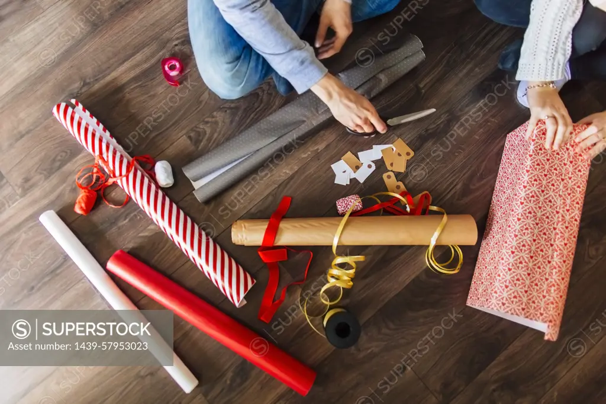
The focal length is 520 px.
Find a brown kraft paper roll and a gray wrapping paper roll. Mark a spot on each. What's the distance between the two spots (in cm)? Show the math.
Brown kraft paper roll: at (360, 231), depth ≈ 139.9 cm
Gray wrapping paper roll: at (294, 122), depth ≈ 148.9 cm
Offset in the image plane ≈ 35.5 cm
Depth offset = 148.9 - 139.9 = 9.0 cm
Straight-line distance = √(offset in the image plane² + depth offset²) = √(35.5² + 9.0²) = 36.6 cm
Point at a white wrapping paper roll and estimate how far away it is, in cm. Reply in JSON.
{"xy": [110, 292], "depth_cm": 146.4}
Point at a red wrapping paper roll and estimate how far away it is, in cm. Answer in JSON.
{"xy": [212, 323], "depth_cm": 143.0}
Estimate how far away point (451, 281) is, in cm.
149.9
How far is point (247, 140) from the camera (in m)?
1.485
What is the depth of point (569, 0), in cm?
121.0
